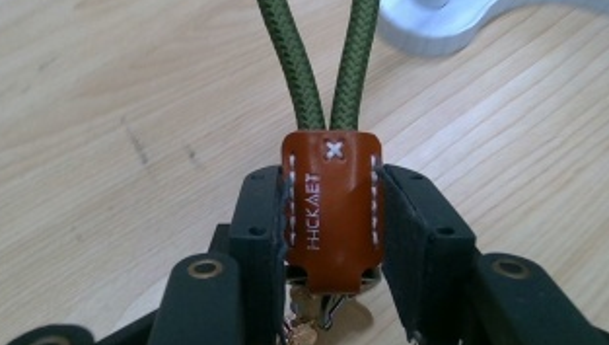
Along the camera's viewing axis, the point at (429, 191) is 9.1 cm out.
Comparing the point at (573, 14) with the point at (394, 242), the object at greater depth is the point at (573, 14).
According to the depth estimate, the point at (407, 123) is 20.6 cm from the camera.
